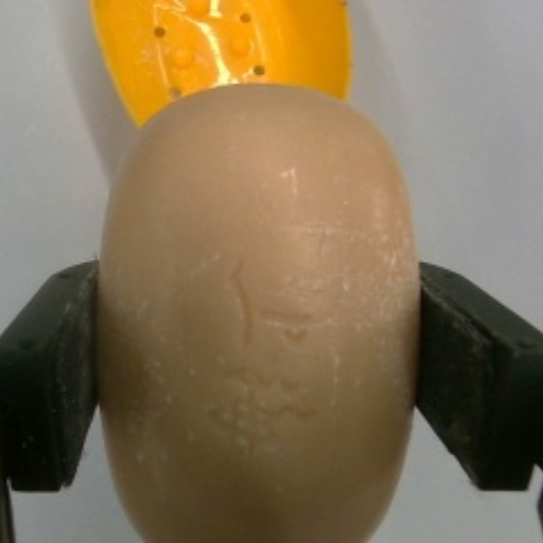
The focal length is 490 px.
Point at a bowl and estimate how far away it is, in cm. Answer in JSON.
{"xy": [225, 46], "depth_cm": 15.7}
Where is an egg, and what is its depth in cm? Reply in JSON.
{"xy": [259, 317], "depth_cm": 7.0}
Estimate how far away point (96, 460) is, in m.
0.18
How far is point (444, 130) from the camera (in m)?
0.20
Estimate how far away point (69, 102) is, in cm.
19.7
